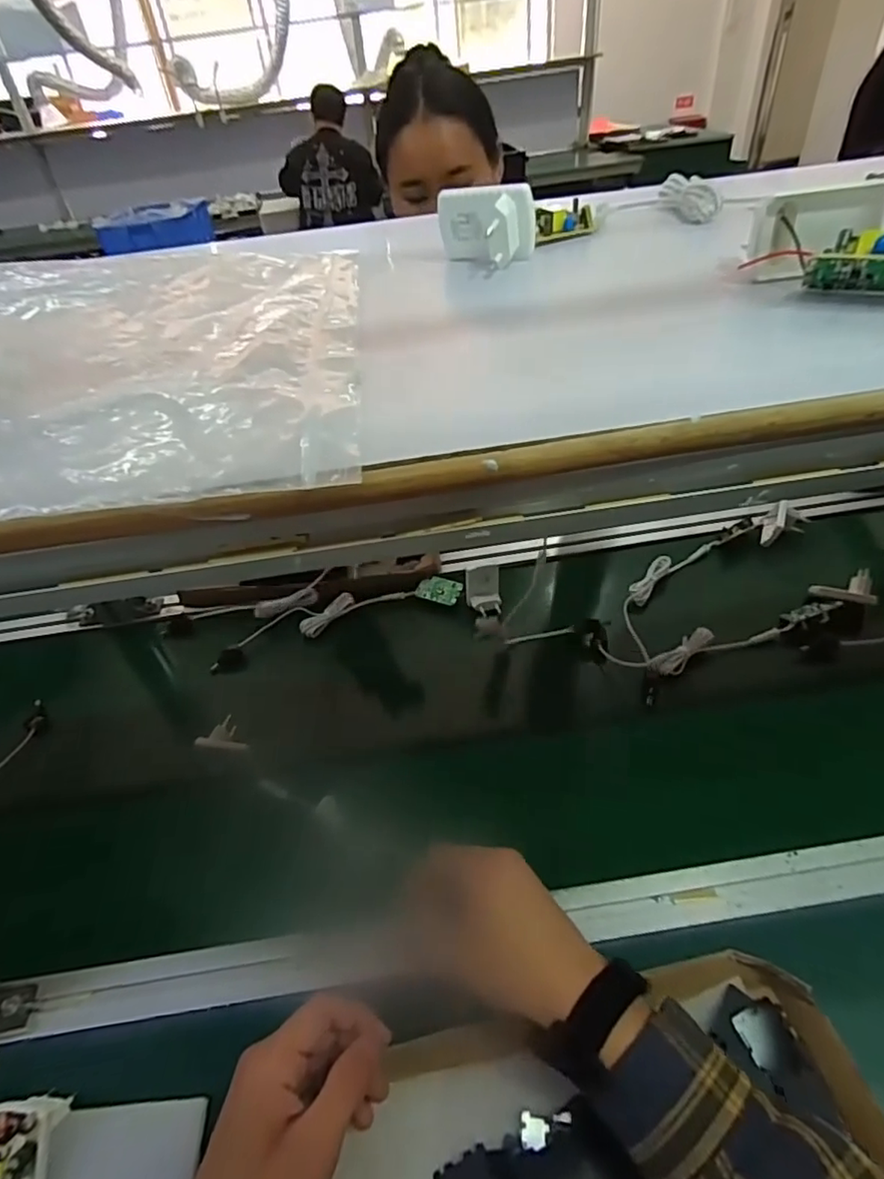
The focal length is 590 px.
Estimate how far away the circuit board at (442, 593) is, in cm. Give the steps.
Endpoints: (419, 584), (460, 596)
Physical size ≈ 5.3 cm
Apparent size = √((460 − 419)² + (596 − 584)²) = 43 px
Distance from the camera = focal length × physical size / apparent size = 590 × 5.3 / 43 = 72.7 cm
